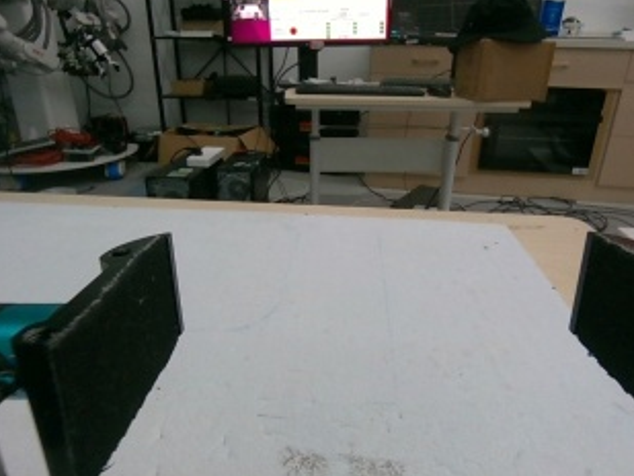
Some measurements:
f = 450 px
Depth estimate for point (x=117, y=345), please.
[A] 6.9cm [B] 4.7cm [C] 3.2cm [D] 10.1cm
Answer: A
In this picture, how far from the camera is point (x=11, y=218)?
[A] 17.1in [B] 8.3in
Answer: A
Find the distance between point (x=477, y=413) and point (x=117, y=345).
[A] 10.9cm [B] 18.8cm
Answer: B
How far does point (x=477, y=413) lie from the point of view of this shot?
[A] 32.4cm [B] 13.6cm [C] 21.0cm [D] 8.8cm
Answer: C
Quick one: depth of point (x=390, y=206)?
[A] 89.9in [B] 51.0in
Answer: A
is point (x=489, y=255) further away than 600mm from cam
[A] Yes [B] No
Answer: B
